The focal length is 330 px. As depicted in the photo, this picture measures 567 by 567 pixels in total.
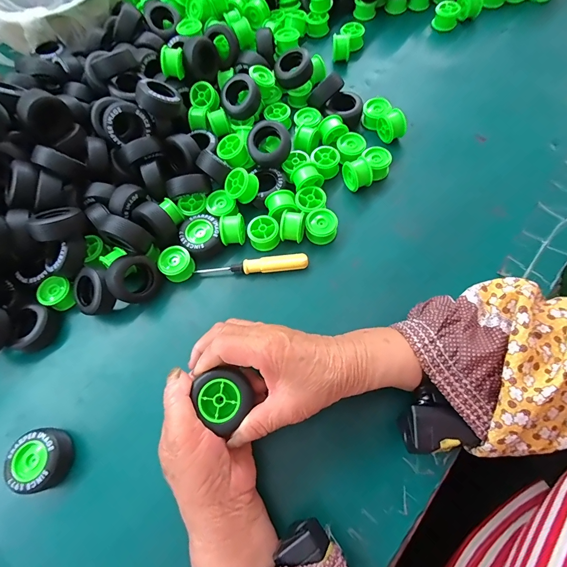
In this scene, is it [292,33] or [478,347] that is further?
[292,33]

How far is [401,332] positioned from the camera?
0.26 meters

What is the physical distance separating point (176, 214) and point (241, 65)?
0.23 meters

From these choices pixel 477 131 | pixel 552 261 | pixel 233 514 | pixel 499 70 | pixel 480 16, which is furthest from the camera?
pixel 480 16

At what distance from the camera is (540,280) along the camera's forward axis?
32.3cm

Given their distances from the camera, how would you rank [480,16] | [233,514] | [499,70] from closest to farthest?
1. [233,514]
2. [499,70]
3. [480,16]

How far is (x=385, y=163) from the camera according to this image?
0.38m

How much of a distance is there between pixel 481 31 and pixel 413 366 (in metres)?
0.53

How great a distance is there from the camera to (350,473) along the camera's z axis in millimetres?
275

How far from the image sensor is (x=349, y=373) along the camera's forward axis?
24.0cm

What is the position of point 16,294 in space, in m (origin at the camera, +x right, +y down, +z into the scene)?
(-0.281, 0.011, 0.344)

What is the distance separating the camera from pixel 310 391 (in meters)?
0.23

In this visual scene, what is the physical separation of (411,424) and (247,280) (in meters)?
0.20

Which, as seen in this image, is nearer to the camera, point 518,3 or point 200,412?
point 200,412

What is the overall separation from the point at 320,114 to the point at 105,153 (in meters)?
0.26

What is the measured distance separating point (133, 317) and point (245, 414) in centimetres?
17.9

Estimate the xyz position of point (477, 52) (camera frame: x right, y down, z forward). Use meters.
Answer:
(0.271, -0.323, 0.457)

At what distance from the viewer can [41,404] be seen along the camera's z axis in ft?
1.05

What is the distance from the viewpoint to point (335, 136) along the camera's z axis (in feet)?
1.29

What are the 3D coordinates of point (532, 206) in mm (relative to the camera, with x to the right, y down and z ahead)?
(270, -84, 355)

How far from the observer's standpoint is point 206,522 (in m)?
0.21

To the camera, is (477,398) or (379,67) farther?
(379,67)

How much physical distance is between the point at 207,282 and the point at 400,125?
0.29m
